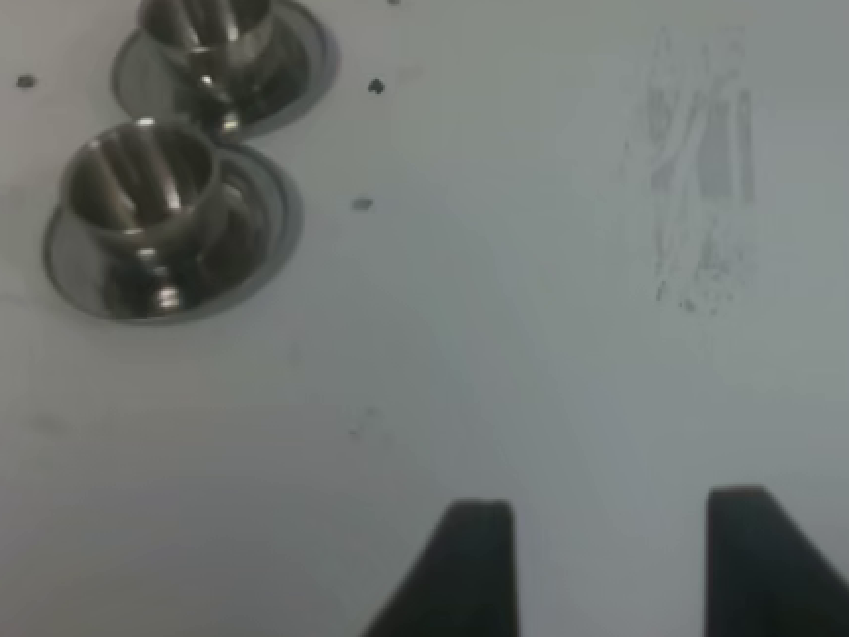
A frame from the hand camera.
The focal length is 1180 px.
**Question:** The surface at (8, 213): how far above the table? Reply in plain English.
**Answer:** It's 0.0 inches up.

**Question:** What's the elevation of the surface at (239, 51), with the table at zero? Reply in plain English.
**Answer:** It's 1.4 inches up.

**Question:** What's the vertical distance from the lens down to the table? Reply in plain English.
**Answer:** It's 14.1 inches up.

